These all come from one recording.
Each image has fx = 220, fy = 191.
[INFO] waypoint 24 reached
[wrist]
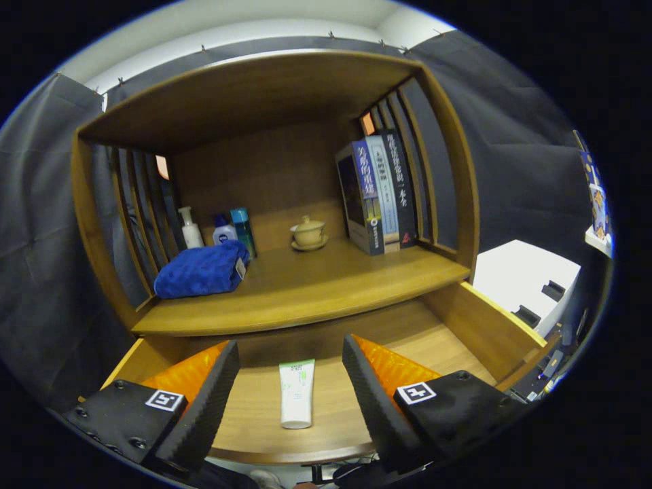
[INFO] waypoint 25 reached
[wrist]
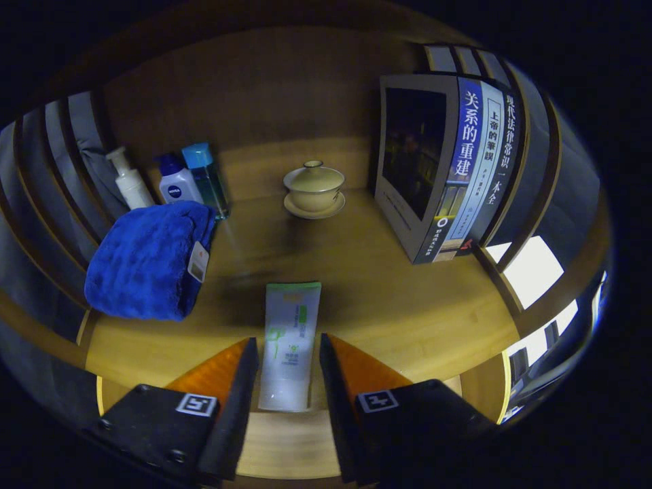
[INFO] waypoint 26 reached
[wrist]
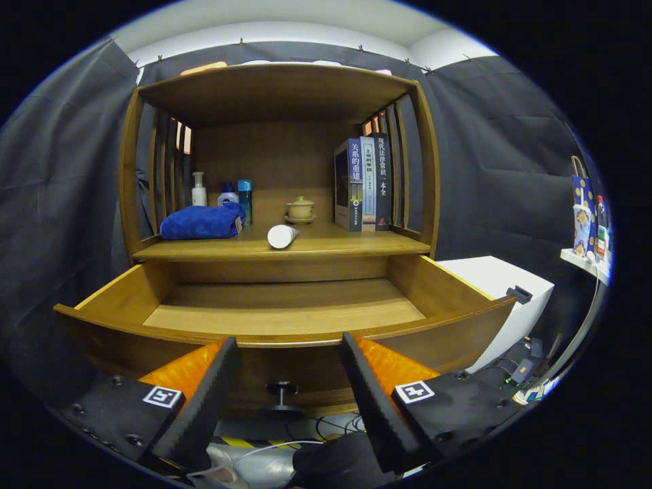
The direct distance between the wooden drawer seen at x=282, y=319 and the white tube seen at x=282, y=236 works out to 6.5 inches.
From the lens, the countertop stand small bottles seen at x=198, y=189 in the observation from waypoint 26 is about 22.6 inches away.
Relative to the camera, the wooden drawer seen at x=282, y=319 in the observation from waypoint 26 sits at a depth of 14.1 inches.
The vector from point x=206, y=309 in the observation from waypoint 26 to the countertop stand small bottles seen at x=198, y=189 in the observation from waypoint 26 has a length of 17.0 inches.
